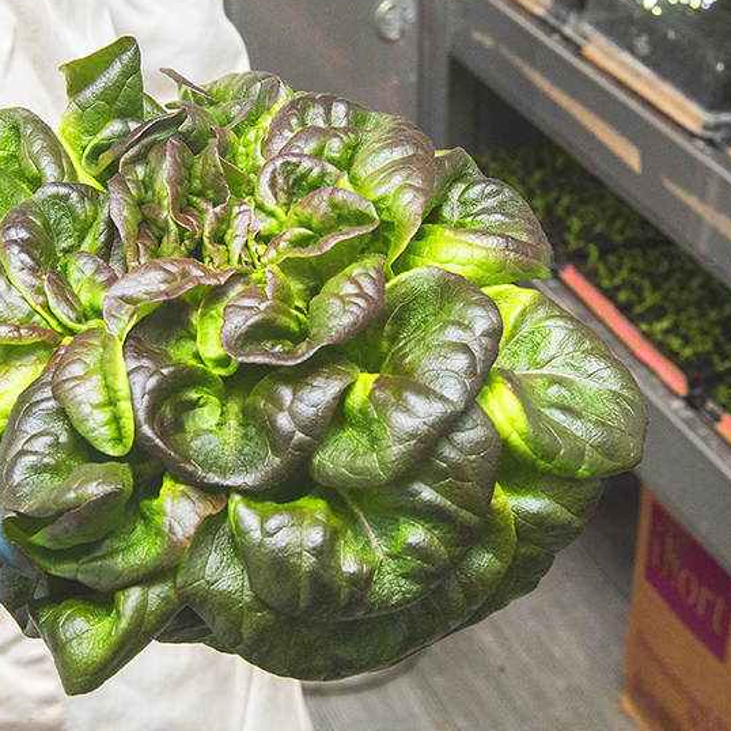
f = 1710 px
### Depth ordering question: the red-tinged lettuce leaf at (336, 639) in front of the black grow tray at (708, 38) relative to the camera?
yes

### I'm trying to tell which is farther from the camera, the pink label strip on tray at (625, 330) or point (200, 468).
pink label strip on tray at (625, 330)

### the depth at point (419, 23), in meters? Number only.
1.434

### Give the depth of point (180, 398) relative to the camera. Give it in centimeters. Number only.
59.7

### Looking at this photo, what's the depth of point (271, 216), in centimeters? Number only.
63.0

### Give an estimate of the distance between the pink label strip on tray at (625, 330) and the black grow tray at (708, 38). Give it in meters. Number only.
0.233

